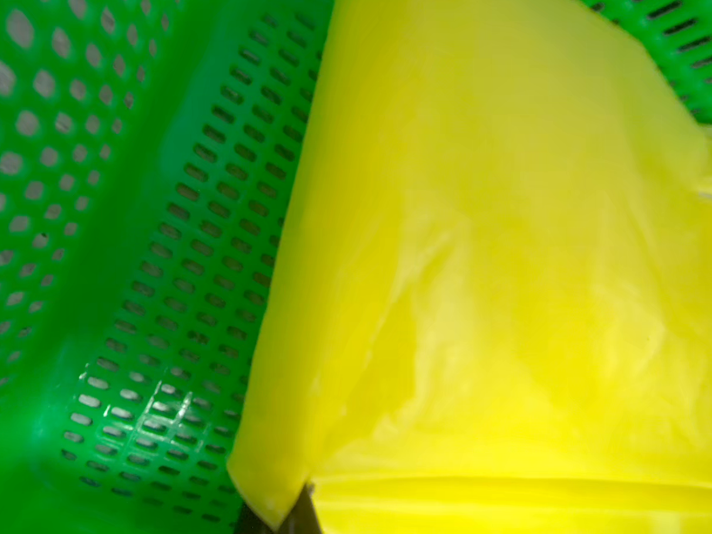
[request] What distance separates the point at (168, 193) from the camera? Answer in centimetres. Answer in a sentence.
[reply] From the lens, the point at (168, 193) is about 14.4 cm away.
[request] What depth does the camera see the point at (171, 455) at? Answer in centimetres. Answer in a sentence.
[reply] The distance from the camera to the point at (171, 455) is 16.7 cm.
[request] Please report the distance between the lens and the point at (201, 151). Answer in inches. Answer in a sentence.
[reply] Looking through the camera, the point at (201, 151) is about 5.7 in away.
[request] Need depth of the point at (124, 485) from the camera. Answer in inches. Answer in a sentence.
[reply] In this image, the depth of the point at (124, 485) is roughly 6.3 in.
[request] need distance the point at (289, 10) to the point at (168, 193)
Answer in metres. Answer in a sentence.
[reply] The distance separating the point at (289, 10) and the point at (168, 193) is roughly 0.079 m.
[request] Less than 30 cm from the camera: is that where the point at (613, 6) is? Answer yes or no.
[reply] yes
